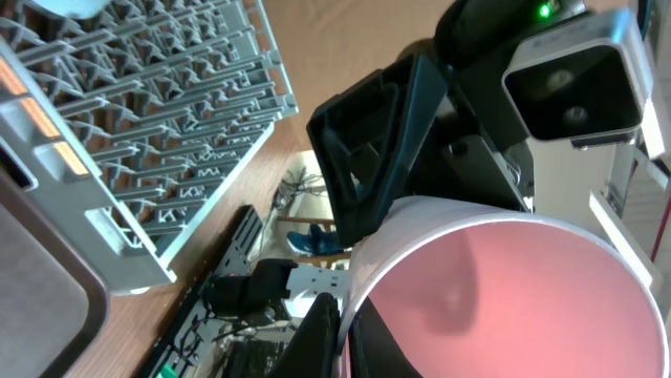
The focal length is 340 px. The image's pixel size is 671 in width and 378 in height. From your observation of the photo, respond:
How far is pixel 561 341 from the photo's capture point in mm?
112

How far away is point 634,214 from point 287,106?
3595mm

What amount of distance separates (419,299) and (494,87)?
108mm

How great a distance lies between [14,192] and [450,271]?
1.289 ft

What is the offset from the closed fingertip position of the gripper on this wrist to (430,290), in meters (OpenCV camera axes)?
(0.037, 0.006, 0.039)

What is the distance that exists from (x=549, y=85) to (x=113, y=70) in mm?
477

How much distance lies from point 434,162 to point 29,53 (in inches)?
14.68

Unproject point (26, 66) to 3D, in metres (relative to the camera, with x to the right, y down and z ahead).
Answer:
(-0.312, -0.122, 0.338)

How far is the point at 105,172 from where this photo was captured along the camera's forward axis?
404mm

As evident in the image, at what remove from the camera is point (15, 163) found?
11.97 inches

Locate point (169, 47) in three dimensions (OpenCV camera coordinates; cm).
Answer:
(-25.8, -21.6, 51.7)

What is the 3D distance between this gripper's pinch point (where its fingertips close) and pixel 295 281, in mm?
401

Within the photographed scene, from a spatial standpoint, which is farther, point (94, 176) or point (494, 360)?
point (94, 176)

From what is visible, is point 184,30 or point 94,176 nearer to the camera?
point 94,176

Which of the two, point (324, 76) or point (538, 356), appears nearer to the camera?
point (538, 356)

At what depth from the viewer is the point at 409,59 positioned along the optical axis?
0.422 ft

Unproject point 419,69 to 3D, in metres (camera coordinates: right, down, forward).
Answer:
(0.031, -0.045, 0.128)

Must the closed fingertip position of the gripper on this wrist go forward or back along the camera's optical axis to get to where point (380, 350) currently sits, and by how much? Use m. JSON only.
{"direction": "back", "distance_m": 0.032}

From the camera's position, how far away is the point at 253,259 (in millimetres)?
689

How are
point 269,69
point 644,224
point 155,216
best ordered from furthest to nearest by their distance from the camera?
1. point 644,224
2. point 269,69
3. point 155,216

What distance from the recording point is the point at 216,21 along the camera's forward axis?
642 millimetres

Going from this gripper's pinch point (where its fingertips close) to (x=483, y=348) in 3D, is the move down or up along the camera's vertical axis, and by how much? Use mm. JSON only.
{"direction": "down", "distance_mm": 26}

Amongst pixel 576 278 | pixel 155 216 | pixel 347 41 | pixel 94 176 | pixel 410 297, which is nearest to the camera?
pixel 576 278

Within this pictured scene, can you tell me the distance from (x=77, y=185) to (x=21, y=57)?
129 millimetres

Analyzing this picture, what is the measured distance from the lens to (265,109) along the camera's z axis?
0.715 metres

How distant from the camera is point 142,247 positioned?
0.355 metres

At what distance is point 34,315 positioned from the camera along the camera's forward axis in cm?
32.9
